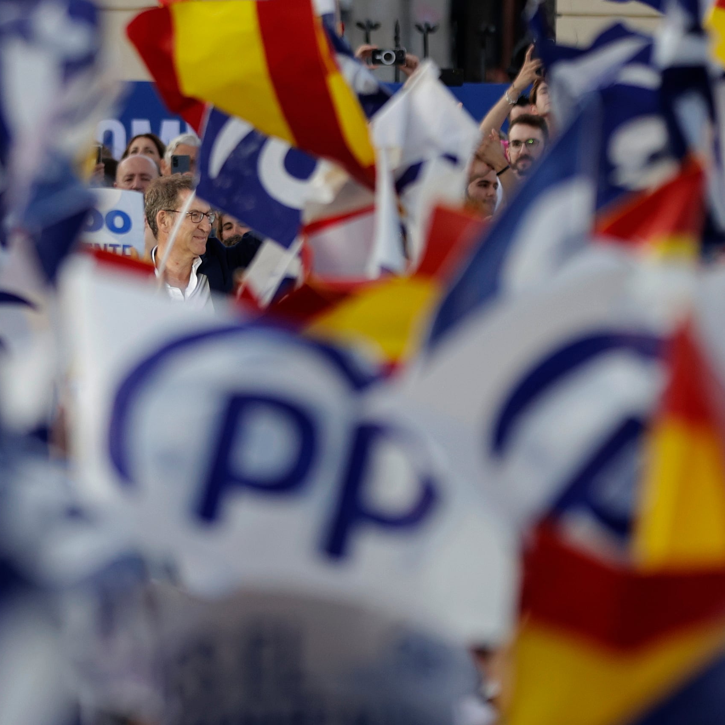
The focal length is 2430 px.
Operator: Camera distance of the spot at (510, 401) in cm? Roughly is fine. Write numbers in words.
Robot: three hundred seventy-eight centimetres
Operator: Under 200 centimetres from the camera, the spot at (80, 601)? Yes or no?
Robot: no
Operator: What distance is there between the spot at (699, 340) and the white and blue flag at (529, 230) in cm? Roughly is fine. Write numbers in words.
Robot: thirty-eight centimetres
